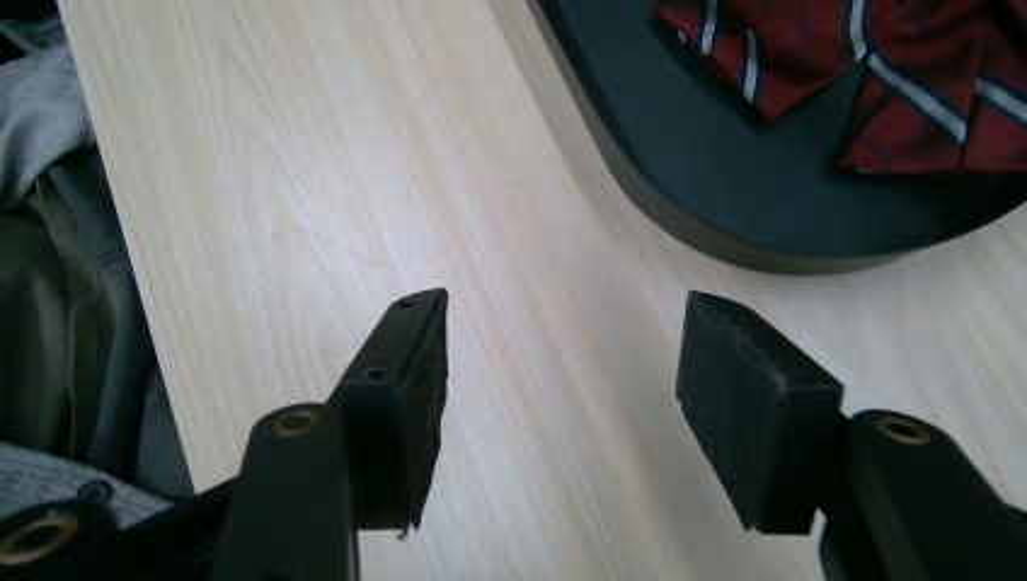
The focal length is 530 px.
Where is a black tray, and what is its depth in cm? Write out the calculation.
Pixel: (739, 182)
Endpoints: (573, 93), (978, 224)
Apparent size = √((978 - 573)² + (224 - 93)²) = 426 px
Physical size ≈ 13.8 cm
Depth = focal length · physical size / apparent size = 530 · 13.8 / 426 = 17.2 cm
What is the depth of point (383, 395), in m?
0.071
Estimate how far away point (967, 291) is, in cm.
17.3
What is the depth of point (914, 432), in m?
0.065
